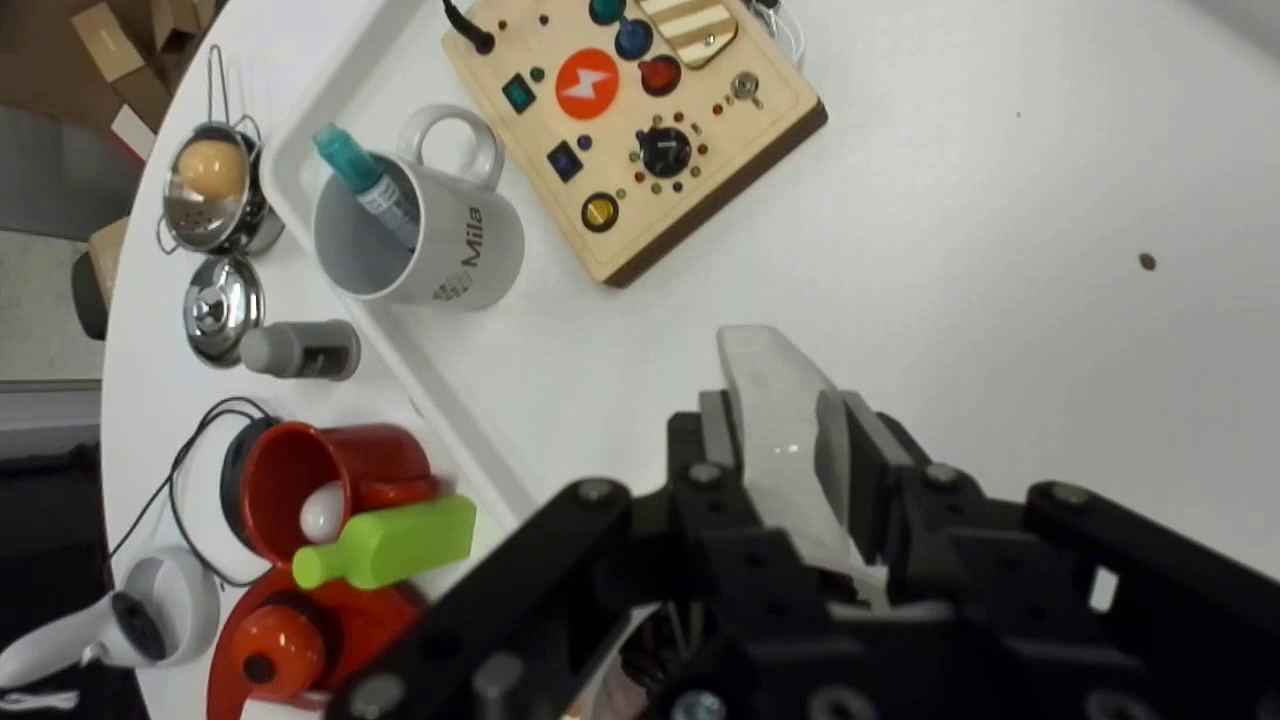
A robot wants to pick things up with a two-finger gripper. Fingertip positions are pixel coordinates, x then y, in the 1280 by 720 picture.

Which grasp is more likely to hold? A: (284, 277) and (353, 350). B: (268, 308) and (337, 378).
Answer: B

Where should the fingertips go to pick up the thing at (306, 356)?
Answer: [[296, 393], [299, 306]]

